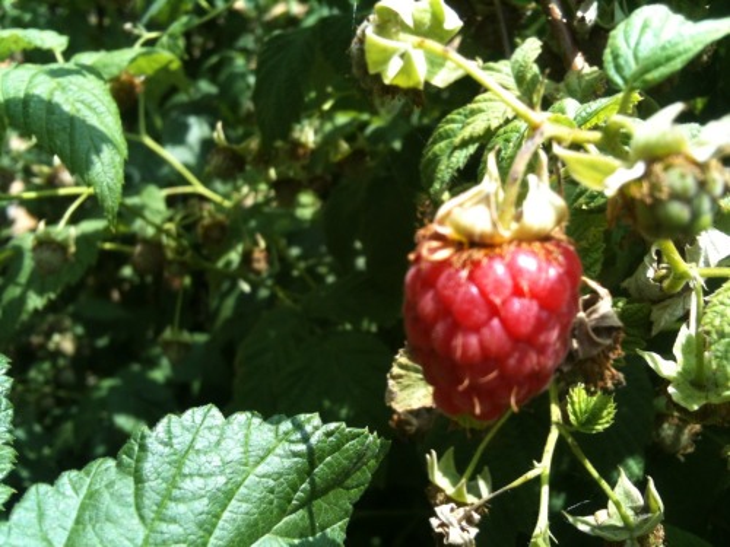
Of the spot at column 300, row 425 and the ripe red raspberry at column 489, row 320, the one sitting further away is the spot at column 300, row 425.
The depth of the spot at column 82, row 156 minus the depth of the spot at column 659, row 150 comes out to 0.082 m.
The thin stem at column 505, row 95 lies at roughly 0.194 m from the camera.
The 3D distance between the thin stem at column 505, row 95 and the spot at column 659, row 150 comes to 0.021 m.
From the lens, the spot at column 559, row 331 is about 0.186 m away.
A string stretched from the spot at column 82, row 156 to the ripe red raspberry at column 489, row 320 would measure 0.103 m.
